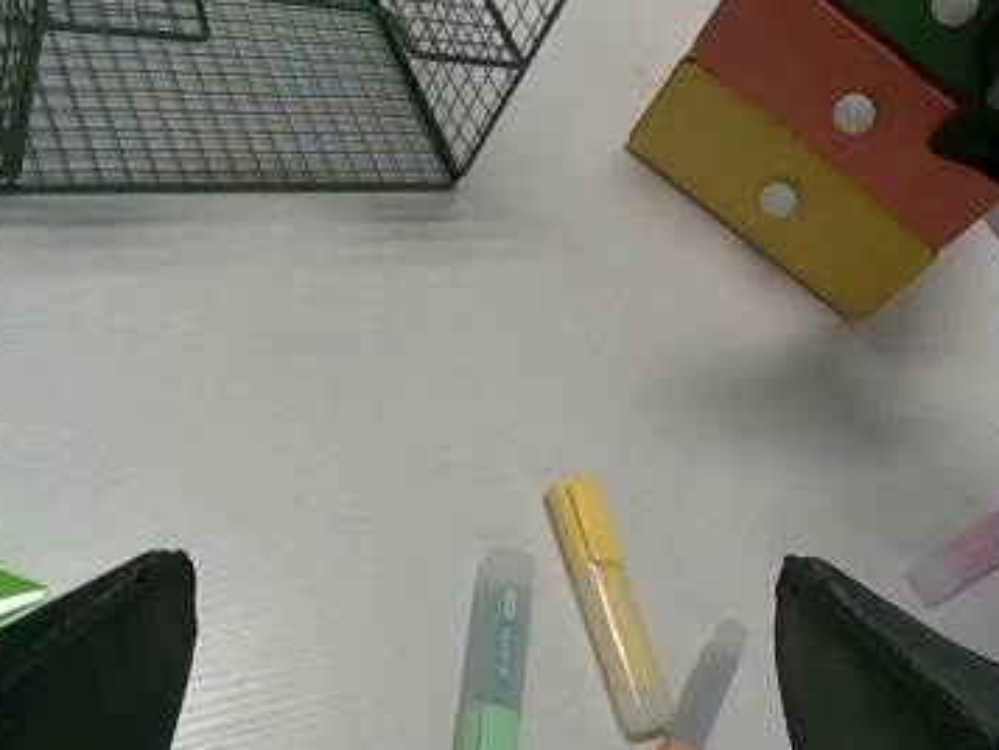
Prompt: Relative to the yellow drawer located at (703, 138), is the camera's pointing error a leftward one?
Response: yes

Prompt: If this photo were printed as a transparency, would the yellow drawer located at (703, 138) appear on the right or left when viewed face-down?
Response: left

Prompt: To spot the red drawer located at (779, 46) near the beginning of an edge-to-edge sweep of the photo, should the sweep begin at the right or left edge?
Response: right

